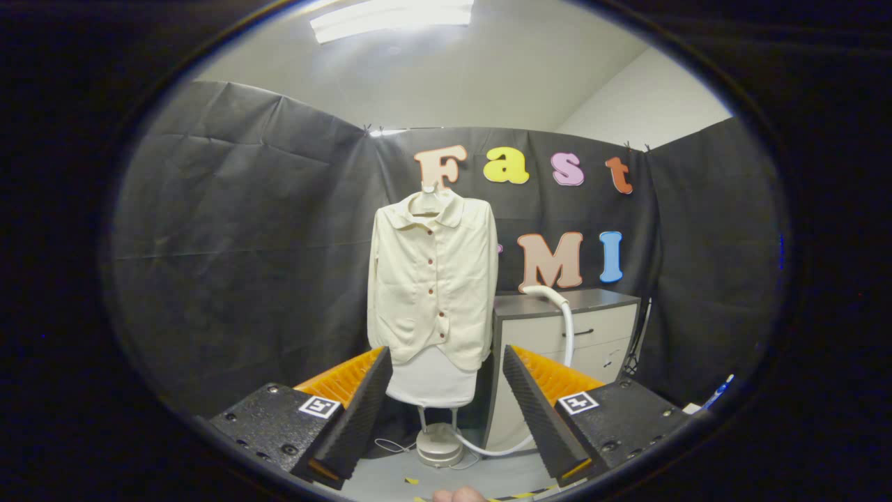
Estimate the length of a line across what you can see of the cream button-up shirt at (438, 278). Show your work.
True size ≈ 41.5 cm
Edges: (369, 272), (495, 283)
Size in the image = √((495 - 369)² + (283 - 272)²) = 126 px
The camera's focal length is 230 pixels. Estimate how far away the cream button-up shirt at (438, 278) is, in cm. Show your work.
Distance = focal length · true size / size in the image = 230 · 41.5 / 126 = 75.8 cm
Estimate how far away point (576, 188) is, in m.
1.010
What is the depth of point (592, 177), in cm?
100.2
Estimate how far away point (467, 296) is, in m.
0.677
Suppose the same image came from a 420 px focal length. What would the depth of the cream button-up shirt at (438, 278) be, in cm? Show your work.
Distance = focal length · true size / size in the image = 420 · 41.5 / 126 = 138.3 cm
